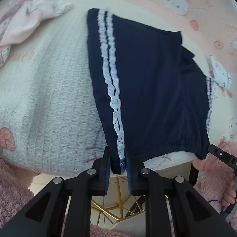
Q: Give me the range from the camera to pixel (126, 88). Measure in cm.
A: Around 13.0 centimeters
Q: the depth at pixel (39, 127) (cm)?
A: Around 9.4 centimeters
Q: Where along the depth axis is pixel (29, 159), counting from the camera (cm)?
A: Around 8.7 centimeters
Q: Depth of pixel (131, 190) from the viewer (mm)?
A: Around 63 millimeters
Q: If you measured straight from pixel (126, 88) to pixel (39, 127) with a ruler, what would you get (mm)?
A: Around 108 millimeters
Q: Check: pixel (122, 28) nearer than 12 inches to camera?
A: Yes
